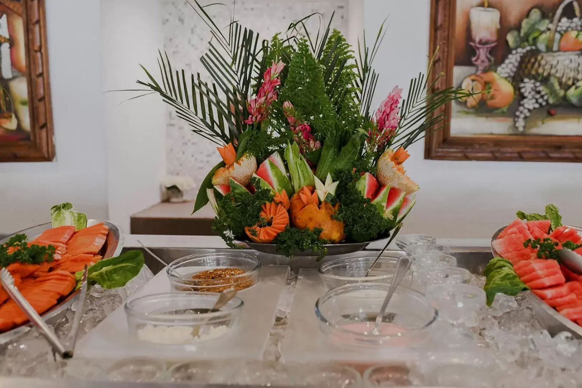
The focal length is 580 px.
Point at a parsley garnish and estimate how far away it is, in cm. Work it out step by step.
Pixel: (358, 211)
Edge pixels: (337, 173), (374, 238)
Apparent size = √((374 - 337)² + (238 - 173)²) = 75 px
Actual size ≈ 16.5 cm
Depth = focal length × actual size / apparent size = 580 × 16.5 / 75 = 127.6 cm
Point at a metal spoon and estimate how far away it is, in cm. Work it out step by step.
Pixel: (393, 288)
Edge pixels: (373, 333), (407, 256)
Apparent size = √((407 - 373)² + (333 - 256)²) = 84 px
Actual size ≈ 15.0 cm
Depth = focal length × actual size / apparent size = 580 × 15.0 / 84 = 103.6 cm
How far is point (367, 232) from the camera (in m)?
1.29
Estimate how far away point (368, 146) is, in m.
1.41
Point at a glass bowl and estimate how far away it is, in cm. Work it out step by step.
Pixel: (363, 310)
Edge pixels: (315, 312), (435, 320)
Apparent size = √((435 - 315)² + (320 - 312)²) = 120 px
Actual size ≈ 20.6 cm
Depth = focal length × actual size / apparent size = 580 × 20.6 / 120 = 99.6 cm
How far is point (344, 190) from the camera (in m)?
1.31
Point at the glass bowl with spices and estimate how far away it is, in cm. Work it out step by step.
Pixel: (213, 271)
Edge pixels: (168, 275), (259, 268)
Apparent size = √((259 - 168)² + (275 - 268)²) = 91 px
Actual size ≈ 19.5 cm
Depth = focal length × actual size / apparent size = 580 × 19.5 / 91 = 124.3 cm
